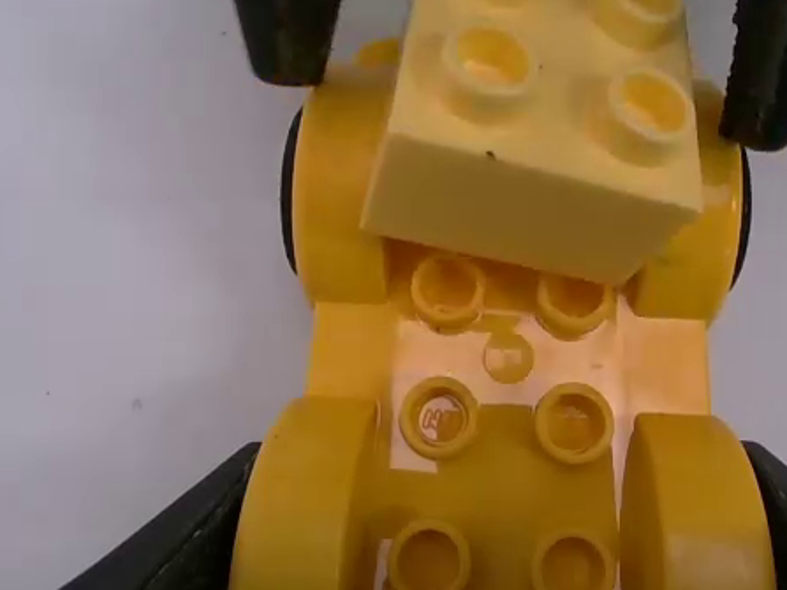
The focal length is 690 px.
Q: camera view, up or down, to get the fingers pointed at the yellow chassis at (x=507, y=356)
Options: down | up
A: up
